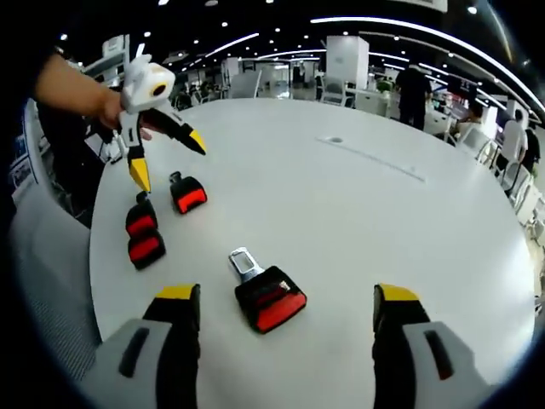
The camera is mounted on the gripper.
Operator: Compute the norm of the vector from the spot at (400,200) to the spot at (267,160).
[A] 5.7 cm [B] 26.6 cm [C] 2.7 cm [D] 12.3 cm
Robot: B
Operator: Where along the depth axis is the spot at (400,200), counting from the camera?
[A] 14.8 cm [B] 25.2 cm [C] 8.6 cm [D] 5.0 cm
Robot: B
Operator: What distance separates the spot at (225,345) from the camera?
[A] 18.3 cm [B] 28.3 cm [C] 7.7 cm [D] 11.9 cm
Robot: D
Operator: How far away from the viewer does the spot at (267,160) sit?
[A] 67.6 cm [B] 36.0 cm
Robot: B
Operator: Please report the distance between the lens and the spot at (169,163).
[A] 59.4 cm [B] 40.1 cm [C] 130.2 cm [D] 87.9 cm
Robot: B
